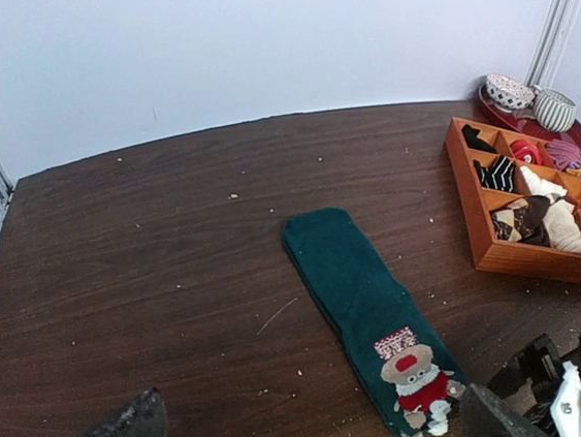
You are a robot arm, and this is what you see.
Comparing the surface at (439, 254) and the surface at (82, 107), the smaller distance from the camera belongs to the surface at (439, 254).
Between the surface at (107, 413) and the surface at (510, 97), the greater distance from the camera belongs to the surface at (510, 97).
Out of the surface at (318, 301) and the surface at (565, 396), closest to the camera is the surface at (565, 396).
In this image, the depth of the surface at (167, 335) is roughly 30.9 cm.
The segment joining the surface at (439, 254) and the surface at (167, 335) has a length of 30.9 cm.
The straight-line distance between the surface at (565, 396) and the surface at (510, 97) is 65.8 cm.
distance from the surface at (107, 413) to the surface at (318, 301) is roughly 23.1 cm
